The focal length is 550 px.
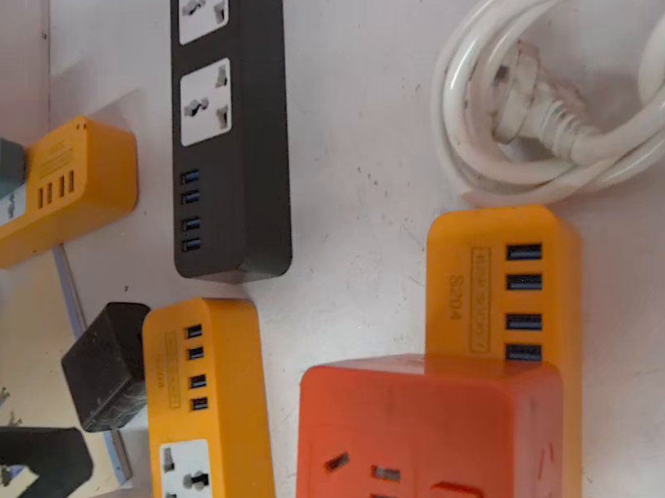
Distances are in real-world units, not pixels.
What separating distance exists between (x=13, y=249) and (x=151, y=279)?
0.393 feet

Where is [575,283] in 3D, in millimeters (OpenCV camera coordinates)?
(88, 12, 188)

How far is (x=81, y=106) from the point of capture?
40.5 centimetres

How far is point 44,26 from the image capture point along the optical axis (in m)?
0.44

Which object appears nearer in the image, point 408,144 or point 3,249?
point 408,144

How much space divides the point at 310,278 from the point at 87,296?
0.18 m

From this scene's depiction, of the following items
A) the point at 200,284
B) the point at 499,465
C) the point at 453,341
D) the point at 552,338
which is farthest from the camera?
the point at 200,284

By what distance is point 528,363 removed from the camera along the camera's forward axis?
17.4 cm

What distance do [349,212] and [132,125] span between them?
0.582 ft

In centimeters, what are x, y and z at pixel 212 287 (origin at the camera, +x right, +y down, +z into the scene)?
(-6.2, 2.0, 31.2)

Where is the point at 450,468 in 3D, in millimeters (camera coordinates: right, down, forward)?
(28, 48, 125)

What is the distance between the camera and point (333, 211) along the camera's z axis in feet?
0.88

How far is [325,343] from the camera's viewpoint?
0.863 feet

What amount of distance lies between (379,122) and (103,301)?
8.32 inches

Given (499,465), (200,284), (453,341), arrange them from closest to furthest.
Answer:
(499,465), (453,341), (200,284)

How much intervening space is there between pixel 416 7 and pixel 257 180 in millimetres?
105

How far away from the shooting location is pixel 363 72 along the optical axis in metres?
0.27

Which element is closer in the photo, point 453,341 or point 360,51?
point 453,341

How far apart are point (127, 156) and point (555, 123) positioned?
10.32 inches

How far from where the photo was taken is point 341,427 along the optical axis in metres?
0.14

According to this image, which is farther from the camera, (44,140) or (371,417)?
(44,140)

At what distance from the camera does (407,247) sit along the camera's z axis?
24.3cm

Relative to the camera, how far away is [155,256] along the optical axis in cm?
34.2
